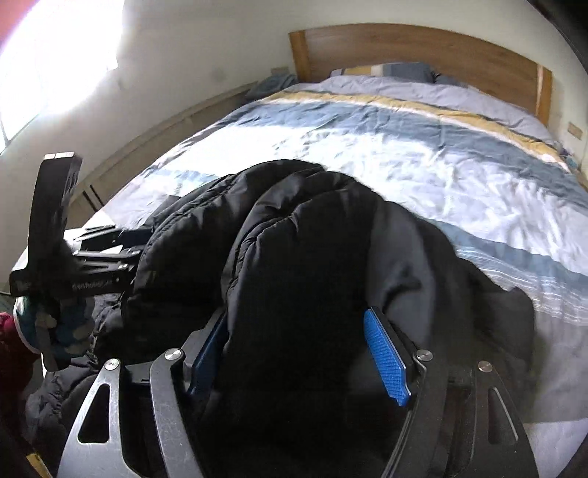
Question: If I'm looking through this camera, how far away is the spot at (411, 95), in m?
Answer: Maybe 0.828 m.

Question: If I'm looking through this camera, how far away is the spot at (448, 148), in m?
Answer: Maybe 0.453 m.

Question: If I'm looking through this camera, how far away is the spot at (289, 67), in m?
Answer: Maybe 1.355 m.

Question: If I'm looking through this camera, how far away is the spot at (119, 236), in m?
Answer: Maybe 0.183 m.

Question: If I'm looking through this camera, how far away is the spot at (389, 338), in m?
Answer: Maybe 0.085 m.

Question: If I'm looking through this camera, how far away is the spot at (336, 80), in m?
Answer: Maybe 1.016 m.

